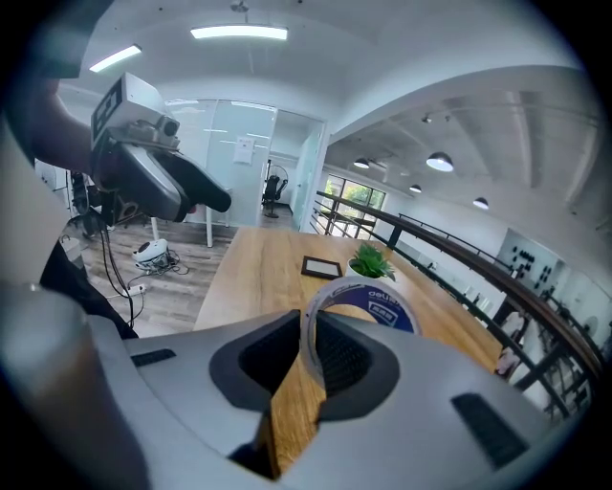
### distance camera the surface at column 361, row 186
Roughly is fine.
The scene depth at the surface at column 361, row 186 is 17 ft.

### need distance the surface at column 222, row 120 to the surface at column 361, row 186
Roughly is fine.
The estimated distance from the surface at column 361, row 186 to the surface at column 222, row 120 is 16 ft.

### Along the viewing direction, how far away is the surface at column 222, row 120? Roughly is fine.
In camera coordinates, the surface at column 222, row 120 has a depth of 6 ft.

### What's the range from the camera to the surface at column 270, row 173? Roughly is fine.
The scene depth at the surface at column 270, row 173 is 14 ft.

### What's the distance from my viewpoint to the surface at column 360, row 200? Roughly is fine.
The distance from the camera to the surface at column 360, row 200 is 18 ft.

